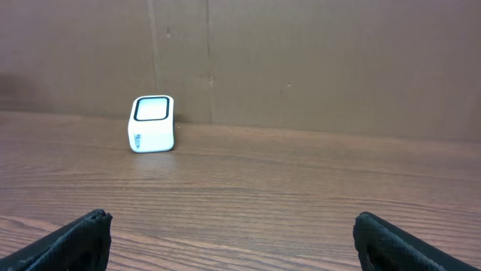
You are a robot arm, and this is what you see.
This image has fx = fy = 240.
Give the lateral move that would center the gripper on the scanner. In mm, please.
left by 179

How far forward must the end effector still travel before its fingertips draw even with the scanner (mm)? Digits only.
394

